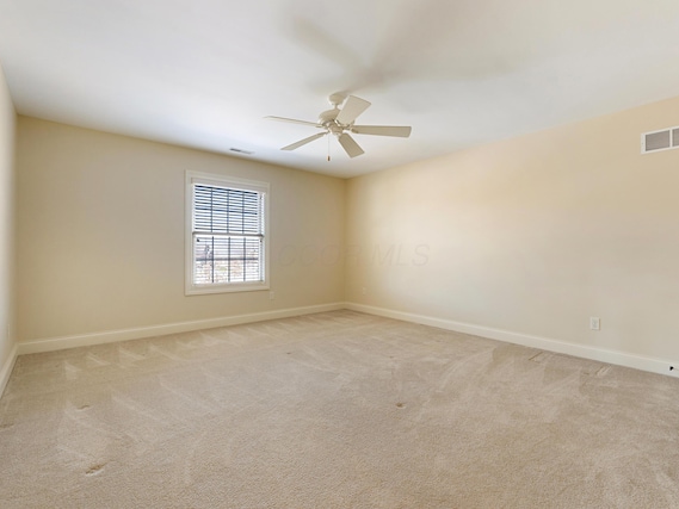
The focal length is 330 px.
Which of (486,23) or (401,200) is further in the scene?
(401,200)

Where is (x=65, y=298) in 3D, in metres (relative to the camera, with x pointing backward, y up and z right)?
(-3.95, -0.51, -3.14)

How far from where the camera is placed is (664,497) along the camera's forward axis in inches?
58.8

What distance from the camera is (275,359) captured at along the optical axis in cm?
357

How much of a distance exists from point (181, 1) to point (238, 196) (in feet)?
11.2

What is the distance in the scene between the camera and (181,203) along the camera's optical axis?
4.71 metres

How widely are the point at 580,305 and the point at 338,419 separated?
118 inches

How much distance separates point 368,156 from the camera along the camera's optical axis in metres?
5.01

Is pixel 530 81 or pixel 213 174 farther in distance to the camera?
pixel 213 174

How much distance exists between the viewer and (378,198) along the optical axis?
5931 mm

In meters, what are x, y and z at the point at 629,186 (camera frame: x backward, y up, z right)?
(-3.20, 0.68, 2.90)

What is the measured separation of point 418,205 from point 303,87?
2.89 meters

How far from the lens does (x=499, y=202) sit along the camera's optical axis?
4249 mm

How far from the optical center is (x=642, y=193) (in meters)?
3.12

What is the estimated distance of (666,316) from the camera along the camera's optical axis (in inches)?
118

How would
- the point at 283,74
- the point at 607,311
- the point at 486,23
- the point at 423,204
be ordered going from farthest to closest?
the point at 423,204, the point at 607,311, the point at 283,74, the point at 486,23

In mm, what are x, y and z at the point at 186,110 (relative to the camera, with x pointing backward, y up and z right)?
(-3459, 1472, -1548)

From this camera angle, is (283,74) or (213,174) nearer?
(283,74)

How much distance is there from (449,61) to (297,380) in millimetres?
2893

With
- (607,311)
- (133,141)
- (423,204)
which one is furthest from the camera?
(423,204)

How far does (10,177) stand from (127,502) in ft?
10.9

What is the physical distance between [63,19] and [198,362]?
2.89 metres

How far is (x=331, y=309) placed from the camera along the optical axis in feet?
20.8
